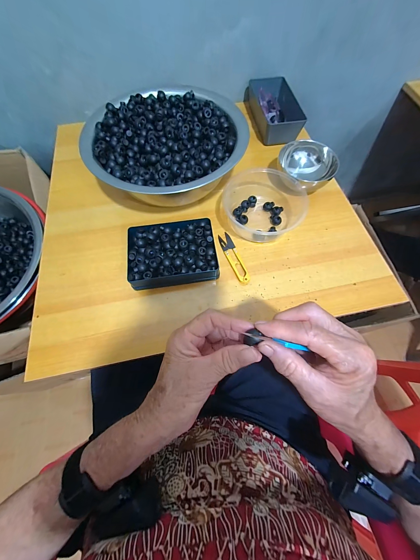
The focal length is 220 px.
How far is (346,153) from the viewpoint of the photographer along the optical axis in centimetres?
79.5

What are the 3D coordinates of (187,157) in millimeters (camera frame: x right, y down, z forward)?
(-40, -216, 381)

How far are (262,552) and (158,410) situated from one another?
0.141 metres

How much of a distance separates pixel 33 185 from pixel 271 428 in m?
0.689

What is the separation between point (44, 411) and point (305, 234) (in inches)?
37.02

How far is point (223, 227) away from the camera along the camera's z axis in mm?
415

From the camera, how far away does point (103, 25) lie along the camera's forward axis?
410 mm

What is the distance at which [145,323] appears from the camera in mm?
337

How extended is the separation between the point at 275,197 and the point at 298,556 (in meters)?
0.476

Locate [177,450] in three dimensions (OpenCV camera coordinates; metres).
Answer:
(-0.041, 0.215, 0.273)

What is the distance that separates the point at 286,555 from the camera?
0.568ft

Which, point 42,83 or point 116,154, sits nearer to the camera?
point 116,154

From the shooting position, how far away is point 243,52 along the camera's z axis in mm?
478

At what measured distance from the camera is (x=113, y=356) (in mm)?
315

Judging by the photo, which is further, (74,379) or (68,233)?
(74,379)

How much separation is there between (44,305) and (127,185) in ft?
0.771

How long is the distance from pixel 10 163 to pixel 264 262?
0.660 m

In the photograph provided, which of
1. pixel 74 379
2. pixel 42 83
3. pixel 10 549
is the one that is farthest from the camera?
pixel 74 379

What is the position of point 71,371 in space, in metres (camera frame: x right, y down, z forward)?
(-0.200, 0.131, 0.311)

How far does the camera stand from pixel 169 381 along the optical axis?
0.193 m

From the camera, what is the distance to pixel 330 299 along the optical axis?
1.172 feet

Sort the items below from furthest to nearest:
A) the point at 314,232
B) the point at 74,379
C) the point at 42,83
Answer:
the point at 74,379, the point at 42,83, the point at 314,232

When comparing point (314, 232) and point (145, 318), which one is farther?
point (314, 232)
